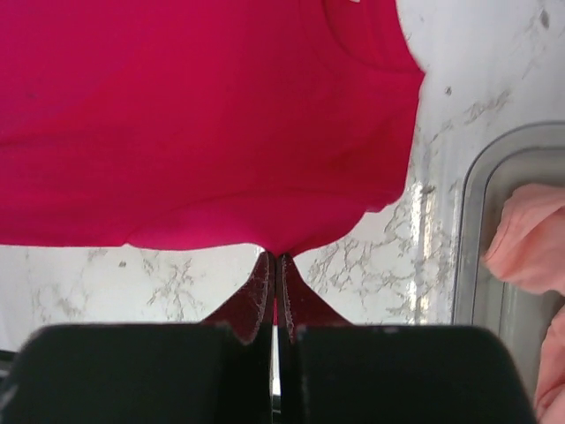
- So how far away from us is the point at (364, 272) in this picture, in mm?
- 330 mm.
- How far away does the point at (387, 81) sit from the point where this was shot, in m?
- 0.292 m.
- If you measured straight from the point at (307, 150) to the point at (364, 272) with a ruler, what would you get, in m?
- 0.127 m.
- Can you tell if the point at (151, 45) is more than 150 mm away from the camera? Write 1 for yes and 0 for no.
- 1
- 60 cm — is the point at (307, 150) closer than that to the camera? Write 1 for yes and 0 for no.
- 1
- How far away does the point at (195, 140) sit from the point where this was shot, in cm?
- 33.0 cm.
